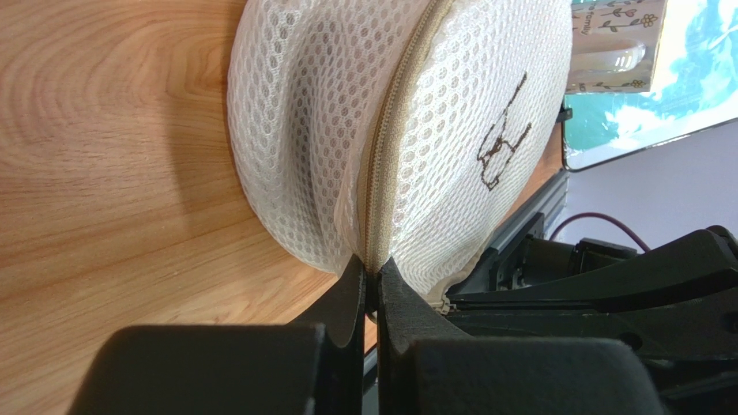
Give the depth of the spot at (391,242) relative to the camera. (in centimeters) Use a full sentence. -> From the viewpoint of this photo, the spot at (391,242) is 12.7 cm away.
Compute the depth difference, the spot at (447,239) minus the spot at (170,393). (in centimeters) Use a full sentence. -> The spot at (447,239) is more remote from the camera than the spot at (170,393) by 14.1 cm.
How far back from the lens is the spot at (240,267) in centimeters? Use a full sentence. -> The camera sees the spot at (240,267) at a depth of 15.7 cm.
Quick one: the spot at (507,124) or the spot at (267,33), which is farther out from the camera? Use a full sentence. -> Depth comparison of the spot at (267,33) and the spot at (507,124): the farther is the spot at (507,124).
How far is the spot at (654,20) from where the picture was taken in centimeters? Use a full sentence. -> The distance from the camera to the spot at (654,20) is 31.2 cm.
